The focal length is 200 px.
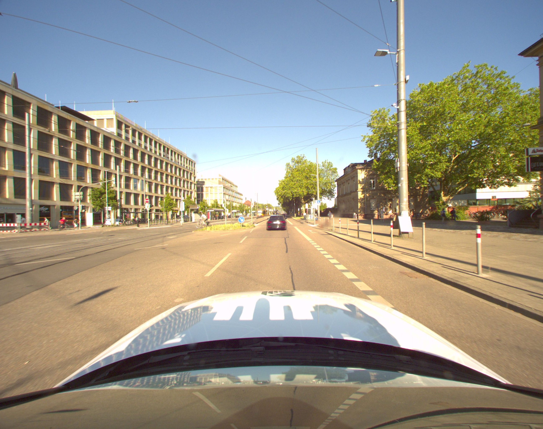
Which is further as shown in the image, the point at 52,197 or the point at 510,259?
the point at 52,197

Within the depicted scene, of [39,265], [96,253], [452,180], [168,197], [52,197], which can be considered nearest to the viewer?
[39,265]

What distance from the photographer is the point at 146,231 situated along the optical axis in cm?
2119

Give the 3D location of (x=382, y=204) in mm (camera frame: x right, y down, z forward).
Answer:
(20269, -1673, 38319)

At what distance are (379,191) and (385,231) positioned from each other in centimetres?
2713

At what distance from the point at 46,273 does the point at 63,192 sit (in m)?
41.6

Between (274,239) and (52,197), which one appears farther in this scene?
(52,197)

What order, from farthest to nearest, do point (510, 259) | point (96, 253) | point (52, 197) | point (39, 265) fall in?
point (52, 197)
point (96, 253)
point (39, 265)
point (510, 259)

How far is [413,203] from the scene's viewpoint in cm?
3832

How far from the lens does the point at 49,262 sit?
688 cm

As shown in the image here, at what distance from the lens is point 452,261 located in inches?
226

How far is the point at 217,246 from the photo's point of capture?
9.76 m

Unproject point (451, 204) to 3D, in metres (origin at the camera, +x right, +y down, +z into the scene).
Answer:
(33.39, -1.66, 38.53)

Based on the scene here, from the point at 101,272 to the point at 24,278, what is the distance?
1.56 m

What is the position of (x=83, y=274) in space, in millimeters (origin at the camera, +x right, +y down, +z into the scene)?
(-5049, 1602, 5351)

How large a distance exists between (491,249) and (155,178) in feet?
222

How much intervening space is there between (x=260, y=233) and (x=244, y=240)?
4357 millimetres

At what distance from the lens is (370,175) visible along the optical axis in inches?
1520

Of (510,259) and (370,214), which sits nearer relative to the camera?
(510,259)

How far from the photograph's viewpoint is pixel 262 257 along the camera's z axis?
7248 mm

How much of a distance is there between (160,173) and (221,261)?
65.0 m

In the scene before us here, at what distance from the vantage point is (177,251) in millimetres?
8578

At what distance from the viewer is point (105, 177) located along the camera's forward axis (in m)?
42.4
